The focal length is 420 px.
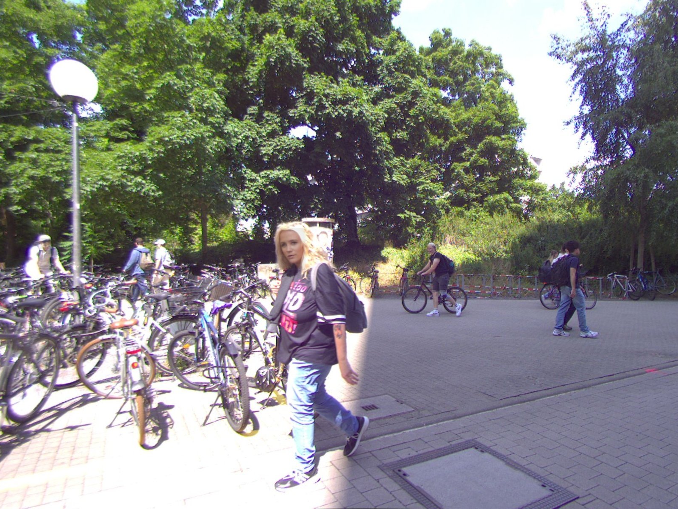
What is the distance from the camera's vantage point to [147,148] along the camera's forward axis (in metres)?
12.3

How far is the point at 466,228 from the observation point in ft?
66.9

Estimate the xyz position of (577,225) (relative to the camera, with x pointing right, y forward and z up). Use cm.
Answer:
(1119, 1888, 128)

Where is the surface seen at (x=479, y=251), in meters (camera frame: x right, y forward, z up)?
(6.57, 19.06, 0.13)

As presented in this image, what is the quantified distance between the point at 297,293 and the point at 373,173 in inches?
548

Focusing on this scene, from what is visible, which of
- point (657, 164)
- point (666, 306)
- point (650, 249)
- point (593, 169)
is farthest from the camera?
point (650, 249)

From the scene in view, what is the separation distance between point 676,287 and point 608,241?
4017mm

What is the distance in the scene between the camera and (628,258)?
53.8 ft

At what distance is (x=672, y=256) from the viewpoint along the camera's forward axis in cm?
1811

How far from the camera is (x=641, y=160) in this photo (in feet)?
45.1

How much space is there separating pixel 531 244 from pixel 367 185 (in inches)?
312

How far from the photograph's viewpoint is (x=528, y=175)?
27998 millimetres

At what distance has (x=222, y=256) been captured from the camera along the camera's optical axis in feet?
62.8

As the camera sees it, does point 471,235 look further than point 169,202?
Yes

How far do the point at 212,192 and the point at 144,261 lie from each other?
343 centimetres

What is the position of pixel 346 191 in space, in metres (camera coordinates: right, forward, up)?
(0.34, 17.60, 2.55)

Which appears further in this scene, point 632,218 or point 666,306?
point 632,218

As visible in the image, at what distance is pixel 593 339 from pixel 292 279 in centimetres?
679

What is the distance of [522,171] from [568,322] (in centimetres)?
2306

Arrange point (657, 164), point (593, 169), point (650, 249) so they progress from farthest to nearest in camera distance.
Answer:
1. point (650, 249)
2. point (593, 169)
3. point (657, 164)

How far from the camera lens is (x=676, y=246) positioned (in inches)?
708

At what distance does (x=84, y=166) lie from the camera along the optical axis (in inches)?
570

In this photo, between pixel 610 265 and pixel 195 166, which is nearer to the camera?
pixel 195 166
